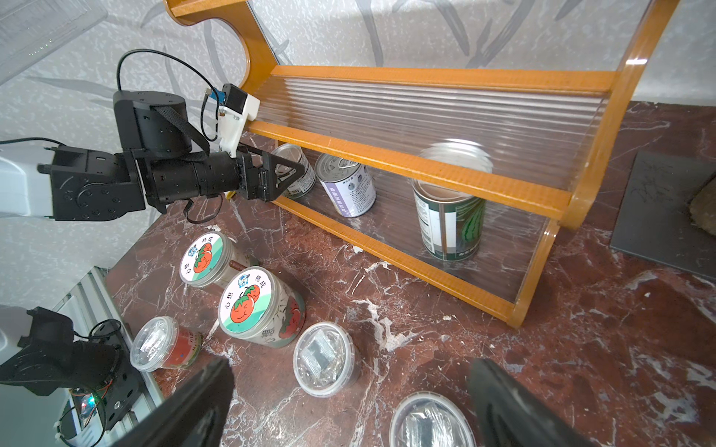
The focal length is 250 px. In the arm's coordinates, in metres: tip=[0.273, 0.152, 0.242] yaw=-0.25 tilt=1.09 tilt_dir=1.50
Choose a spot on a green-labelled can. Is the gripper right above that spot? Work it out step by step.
Green-labelled can: at (451, 213)
Spot straight below the gripper: (413, 393)
Offset right in the picture ~ 0.062 m
Offset up in the picture ~ 0.134 m
Picture right, in the arm's axes = (cos(yaw), sin(yaw)) = (cos(-0.25), sin(-0.25)) = (0.969, -0.247)
Picture up, in the arm's axes = (-sin(yaw), cos(yaw)) = (0.247, 0.969)
Move = offset right * picture right + offset up * picture up = 0.062 * (0.969, -0.247) + 0.134 * (0.247, 0.969) = (0.093, 0.115) m
Goal = tip + move = (0.273, 0.152) + (0.093, 0.115) = (0.366, 0.267) m
Length of the move = sqrt(0.093**2 + 0.115**2) = 0.148 m
Lined up (within 0.02 m)? 0.148 >= 0.02, so no
